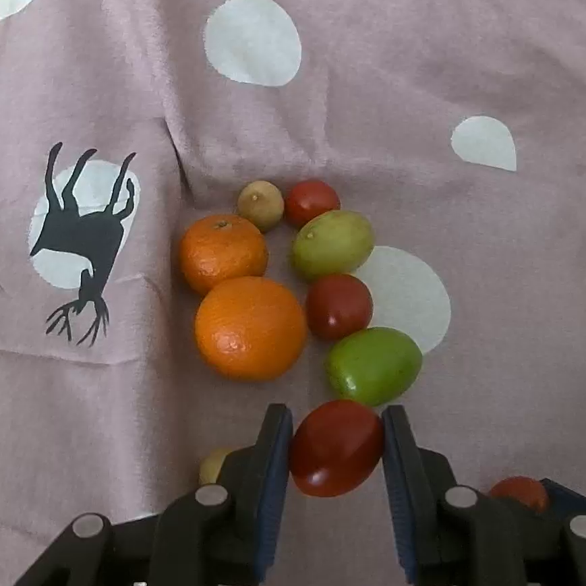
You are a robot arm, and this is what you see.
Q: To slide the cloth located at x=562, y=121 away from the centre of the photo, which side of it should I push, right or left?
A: left
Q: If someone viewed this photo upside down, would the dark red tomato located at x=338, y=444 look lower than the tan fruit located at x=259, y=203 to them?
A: no
